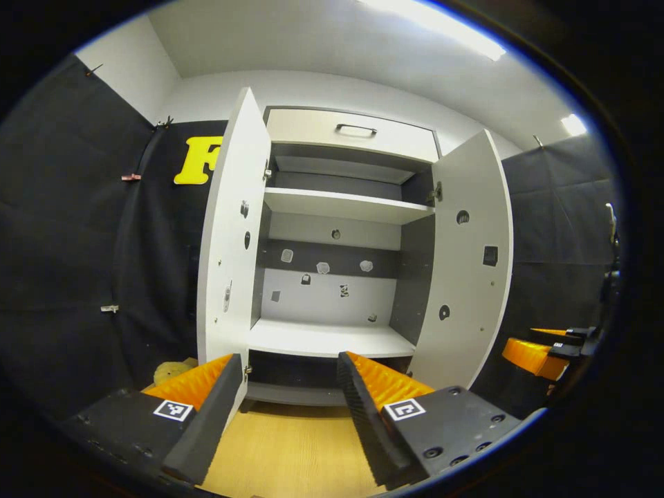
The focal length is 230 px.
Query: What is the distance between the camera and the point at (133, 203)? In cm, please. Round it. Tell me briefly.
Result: Approximately 65 cm.
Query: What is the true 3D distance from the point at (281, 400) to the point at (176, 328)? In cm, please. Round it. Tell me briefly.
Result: Around 56 cm, point to point.
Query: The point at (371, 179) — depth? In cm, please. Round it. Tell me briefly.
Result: About 72 cm from the camera.
